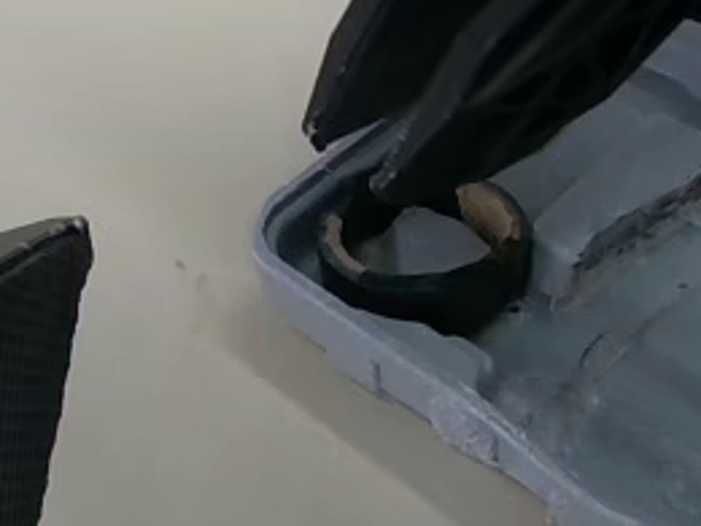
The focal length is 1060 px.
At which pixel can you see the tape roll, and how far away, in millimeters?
(424, 295), 196 millimeters

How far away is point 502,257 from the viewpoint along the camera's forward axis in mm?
203

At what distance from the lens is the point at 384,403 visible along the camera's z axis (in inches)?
8.25

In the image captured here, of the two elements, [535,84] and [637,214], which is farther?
[637,214]

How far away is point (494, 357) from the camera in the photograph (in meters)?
0.20

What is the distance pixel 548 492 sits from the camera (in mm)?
176

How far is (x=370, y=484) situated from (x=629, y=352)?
5.7 centimetres

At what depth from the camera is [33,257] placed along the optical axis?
8.8 centimetres

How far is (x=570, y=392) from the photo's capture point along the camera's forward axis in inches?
7.98

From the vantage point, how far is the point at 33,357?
8.8 centimetres

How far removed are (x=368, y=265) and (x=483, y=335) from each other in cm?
2.6

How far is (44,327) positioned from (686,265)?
163mm

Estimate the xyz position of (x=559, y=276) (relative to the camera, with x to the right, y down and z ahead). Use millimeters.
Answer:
(41, 3, 210)

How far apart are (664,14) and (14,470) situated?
0.463ft

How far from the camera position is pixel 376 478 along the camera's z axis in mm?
201

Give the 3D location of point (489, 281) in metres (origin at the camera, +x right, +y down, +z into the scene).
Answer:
(0.026, 0.003, 0.200)
